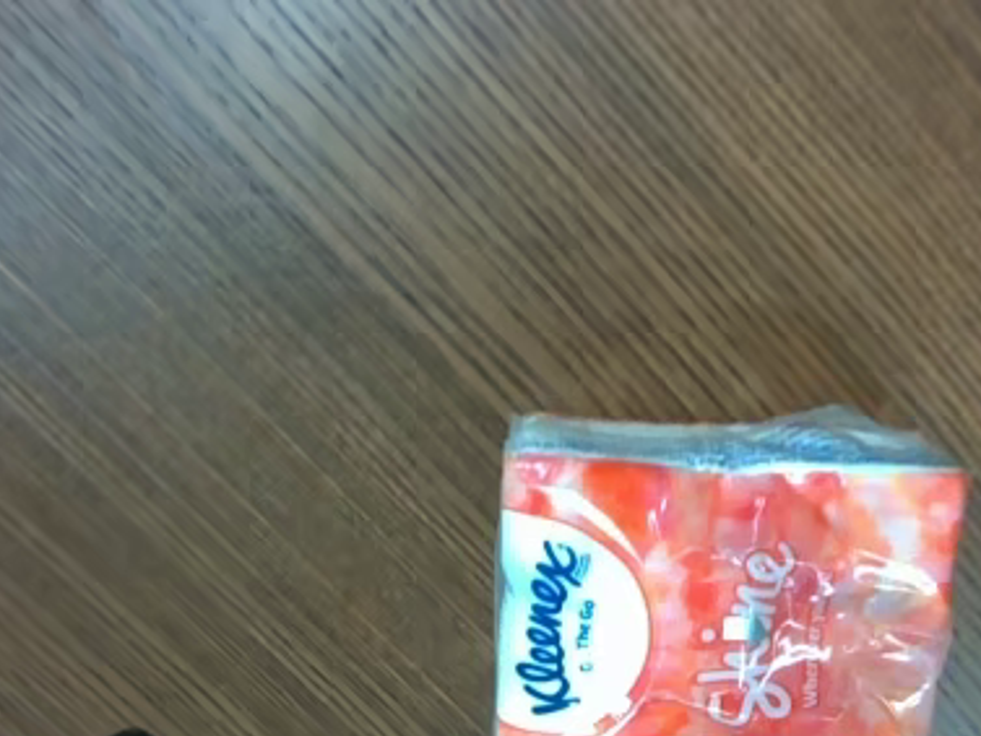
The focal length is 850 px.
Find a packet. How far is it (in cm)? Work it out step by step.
Pixel: (724, 555)
Edge pixels: (498, 586), (948, 580)
Apparent size = sqrt((948 - 498)^2 + (586 - 580)^2) = 450 px
True size: about 6.8 cm
Depth = focal length * true size / apparent size = 850 * 6.8 / 450 = 12.8 cm
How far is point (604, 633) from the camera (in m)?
0.127
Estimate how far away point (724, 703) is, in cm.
13.1
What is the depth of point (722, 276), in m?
0.152
